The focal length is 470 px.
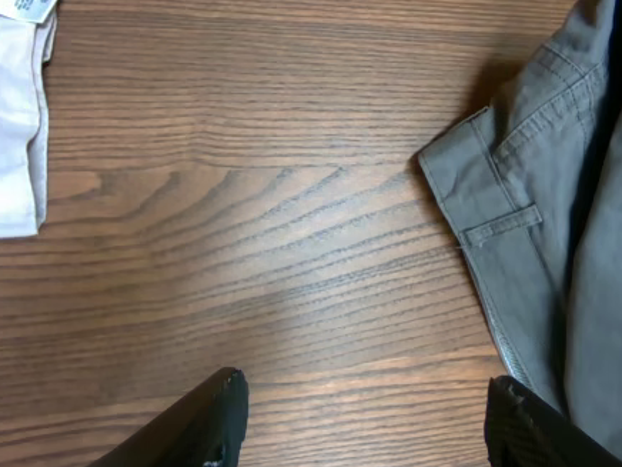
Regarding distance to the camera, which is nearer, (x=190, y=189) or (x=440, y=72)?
(x=190, y=189)

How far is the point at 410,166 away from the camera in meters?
0.29

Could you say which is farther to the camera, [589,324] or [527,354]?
[527,354]

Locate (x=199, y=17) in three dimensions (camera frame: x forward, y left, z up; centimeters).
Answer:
(27.5, 6.4, 12.4)

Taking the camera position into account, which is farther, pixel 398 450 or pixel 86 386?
pixel 398 450

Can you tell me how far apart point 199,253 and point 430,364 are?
15.4 centimetres

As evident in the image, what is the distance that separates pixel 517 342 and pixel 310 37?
0.764 feet

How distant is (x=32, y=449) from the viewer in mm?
249

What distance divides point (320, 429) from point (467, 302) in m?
0.12

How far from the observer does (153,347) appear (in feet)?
0.85

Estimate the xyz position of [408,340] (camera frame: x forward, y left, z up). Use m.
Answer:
(0.282, -0.061, -0.066)

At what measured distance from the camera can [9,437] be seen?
9.77 inches

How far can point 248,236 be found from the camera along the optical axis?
10.70 inches

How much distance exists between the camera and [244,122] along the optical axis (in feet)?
0.90

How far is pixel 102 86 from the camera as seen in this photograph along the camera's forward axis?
0.27m

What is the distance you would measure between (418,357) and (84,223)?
0.20 metres

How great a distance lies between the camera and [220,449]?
84mm

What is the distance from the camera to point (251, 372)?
0.877 feet

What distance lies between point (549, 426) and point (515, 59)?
0.996 ft

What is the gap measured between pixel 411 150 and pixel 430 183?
0.03 m

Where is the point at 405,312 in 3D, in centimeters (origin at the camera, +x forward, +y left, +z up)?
(28.3, -5.9, -4.9)
